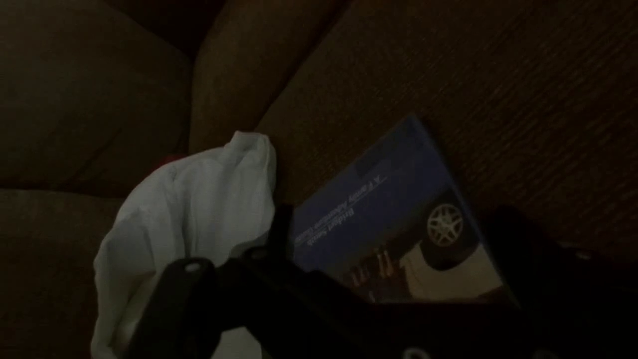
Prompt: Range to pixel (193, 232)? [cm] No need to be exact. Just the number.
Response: 32

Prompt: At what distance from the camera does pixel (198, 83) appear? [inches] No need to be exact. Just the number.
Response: 27

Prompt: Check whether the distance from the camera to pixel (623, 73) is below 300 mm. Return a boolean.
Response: true

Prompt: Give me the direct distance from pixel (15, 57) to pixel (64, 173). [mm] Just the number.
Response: 190

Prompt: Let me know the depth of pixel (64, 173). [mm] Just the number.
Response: 477

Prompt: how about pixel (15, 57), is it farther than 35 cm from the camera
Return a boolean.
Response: true

